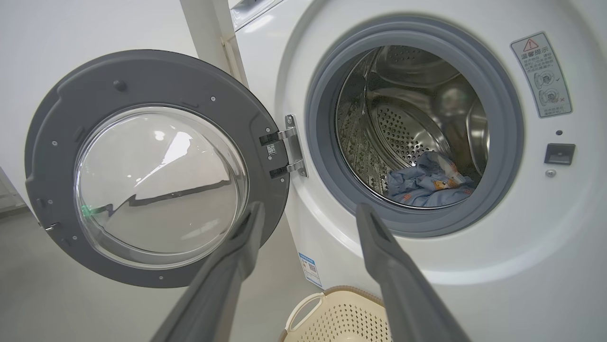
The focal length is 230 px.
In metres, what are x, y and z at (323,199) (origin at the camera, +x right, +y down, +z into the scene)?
(0.042, 0.064, 0.491)

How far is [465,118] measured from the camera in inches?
20.36

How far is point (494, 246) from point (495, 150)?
0.421ft

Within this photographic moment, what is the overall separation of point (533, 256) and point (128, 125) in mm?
573

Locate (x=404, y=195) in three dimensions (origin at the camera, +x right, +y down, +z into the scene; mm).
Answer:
(233, 60, 535)

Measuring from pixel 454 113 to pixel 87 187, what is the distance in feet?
2.394

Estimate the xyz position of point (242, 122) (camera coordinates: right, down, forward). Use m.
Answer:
(-0.109, -0.084, 0.413)

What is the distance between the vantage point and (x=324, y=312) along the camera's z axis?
474 mm

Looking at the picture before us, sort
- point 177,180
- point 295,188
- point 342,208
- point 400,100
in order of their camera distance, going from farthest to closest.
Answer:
1. point 400,100
2. point 295,188
3. point 342,208
4. point 177,180

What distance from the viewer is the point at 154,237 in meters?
0.408

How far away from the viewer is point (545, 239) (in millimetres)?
243

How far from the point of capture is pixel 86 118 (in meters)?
0.342

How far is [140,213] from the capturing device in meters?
0.387

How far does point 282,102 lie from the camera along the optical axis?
0.450 m

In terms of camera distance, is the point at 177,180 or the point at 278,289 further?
the point at 278,289

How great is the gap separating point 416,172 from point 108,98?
602 mm

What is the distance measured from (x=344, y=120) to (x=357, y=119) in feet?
0.207

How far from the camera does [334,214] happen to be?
1.587ft

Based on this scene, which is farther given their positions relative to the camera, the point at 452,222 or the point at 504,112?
the point at 452,222

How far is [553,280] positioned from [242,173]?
0.451 metres

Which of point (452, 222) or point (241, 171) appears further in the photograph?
point (241, 171)

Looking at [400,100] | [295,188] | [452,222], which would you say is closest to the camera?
[452,222]

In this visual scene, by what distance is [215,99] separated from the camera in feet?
1.278
